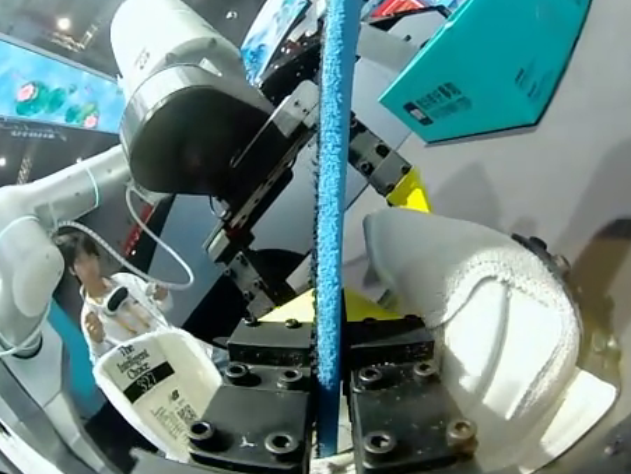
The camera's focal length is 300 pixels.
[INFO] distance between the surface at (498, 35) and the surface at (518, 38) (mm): 29
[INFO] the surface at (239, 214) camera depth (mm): 187
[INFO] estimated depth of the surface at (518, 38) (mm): 207
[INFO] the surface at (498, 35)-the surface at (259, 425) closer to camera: surface at (259, 425)
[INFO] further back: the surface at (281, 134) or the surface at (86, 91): surface at (86, 91)
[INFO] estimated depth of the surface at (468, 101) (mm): 305
